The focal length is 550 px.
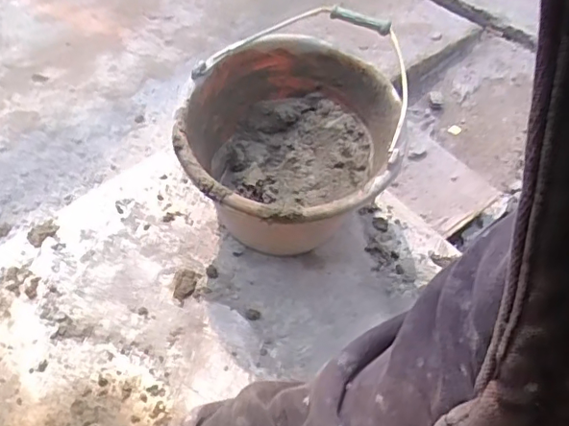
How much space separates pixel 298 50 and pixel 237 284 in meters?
0.320

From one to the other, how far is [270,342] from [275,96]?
0.328m

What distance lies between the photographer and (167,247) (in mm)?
759

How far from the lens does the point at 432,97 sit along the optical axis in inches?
39.56

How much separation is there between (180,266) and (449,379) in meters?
0.535

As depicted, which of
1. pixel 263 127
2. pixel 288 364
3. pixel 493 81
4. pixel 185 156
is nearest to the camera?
pixel 185 156

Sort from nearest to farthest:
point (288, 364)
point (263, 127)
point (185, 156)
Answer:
point (185, 156) < point (288, 364) < point (263, 127)

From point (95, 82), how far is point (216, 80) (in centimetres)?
37.7

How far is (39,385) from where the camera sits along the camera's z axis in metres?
0.657

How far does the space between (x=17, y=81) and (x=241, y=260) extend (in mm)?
577

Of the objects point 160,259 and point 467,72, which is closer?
point 160,259

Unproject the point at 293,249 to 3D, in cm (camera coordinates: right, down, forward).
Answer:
(1.3, 5.2, 77.7)

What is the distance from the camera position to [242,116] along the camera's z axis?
2.474ft

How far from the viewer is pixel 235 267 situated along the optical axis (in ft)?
2.476

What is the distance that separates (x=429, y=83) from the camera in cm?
100.4

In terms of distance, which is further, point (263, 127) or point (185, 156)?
point (263, 127)

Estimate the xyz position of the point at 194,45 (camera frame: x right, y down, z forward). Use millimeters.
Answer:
(-174, -324, 1064)

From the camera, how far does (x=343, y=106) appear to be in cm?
73.2

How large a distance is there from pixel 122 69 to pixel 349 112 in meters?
0.479

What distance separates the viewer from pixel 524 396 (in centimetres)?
17.1

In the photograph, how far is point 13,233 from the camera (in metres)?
0.790

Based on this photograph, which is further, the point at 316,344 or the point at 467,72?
the point at 467,72

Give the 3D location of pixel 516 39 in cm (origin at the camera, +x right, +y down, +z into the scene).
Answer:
(45.9, -34.3, 109.9)
